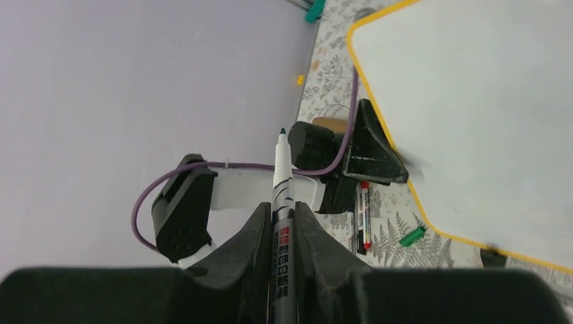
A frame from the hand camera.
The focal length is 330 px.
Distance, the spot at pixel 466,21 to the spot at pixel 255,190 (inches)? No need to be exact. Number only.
13
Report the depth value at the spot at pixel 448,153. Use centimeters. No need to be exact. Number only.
33
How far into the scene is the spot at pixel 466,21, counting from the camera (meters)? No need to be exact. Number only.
0.24
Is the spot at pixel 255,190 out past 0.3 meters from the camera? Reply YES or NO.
YES
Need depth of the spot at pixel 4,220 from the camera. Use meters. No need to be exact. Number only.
0.65
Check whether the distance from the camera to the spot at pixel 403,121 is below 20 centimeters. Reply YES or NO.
NO
